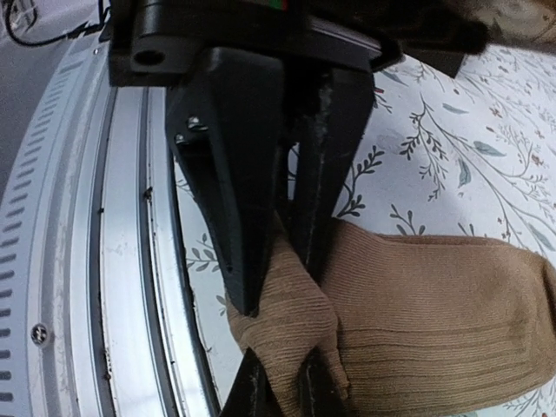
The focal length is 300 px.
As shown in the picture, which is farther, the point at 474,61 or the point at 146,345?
the point at 474,61

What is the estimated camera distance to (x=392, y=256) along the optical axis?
0.122 metres

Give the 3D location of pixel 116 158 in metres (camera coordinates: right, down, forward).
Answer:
(-0.100, -0.030, 0.162)

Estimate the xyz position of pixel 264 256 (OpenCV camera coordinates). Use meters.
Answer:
(-0.004, 0.014, 0.085)

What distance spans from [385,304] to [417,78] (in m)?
0.206

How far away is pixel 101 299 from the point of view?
115 millimetres

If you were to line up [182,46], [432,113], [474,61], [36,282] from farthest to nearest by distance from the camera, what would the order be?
[474,61] → [432,113] → [36,282] → [182,46]

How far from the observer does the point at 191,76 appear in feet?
0.229

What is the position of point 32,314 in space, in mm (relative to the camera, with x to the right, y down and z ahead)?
(-122, 53, 104)

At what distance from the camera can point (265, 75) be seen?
6.6 centimetres

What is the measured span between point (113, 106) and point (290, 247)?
18.4cm

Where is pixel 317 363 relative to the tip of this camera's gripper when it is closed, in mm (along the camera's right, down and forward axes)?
(9, -9, -20)

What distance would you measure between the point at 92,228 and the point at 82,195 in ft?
0.085

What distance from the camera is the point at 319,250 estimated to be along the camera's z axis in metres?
0.097

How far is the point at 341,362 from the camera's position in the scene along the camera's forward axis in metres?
0.097

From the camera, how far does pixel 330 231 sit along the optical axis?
118mm

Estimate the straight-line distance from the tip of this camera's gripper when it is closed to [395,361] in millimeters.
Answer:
44

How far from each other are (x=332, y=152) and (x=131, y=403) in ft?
0.399

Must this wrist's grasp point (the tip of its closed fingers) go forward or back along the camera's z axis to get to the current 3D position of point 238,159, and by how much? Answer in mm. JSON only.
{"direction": "back", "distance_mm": 22}

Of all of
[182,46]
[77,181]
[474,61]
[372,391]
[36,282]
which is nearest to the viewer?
[182,46]

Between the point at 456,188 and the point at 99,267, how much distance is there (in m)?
0.200

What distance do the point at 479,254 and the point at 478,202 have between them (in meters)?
0.045

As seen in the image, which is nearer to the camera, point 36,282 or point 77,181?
point 36,282

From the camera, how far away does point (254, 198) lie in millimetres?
77

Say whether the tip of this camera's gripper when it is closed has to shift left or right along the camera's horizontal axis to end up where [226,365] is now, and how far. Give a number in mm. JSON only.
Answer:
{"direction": "left", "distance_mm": 22}

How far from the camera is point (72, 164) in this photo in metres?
0.157

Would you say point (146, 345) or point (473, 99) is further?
point (473, 99)
